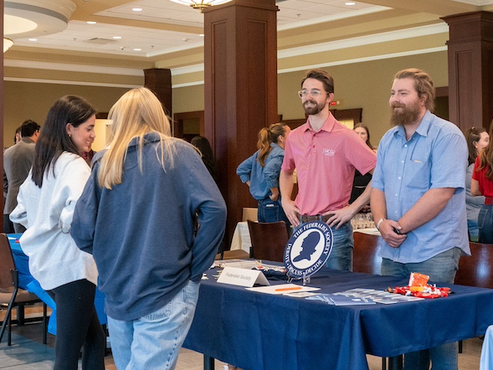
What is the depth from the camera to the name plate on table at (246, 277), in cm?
360.2
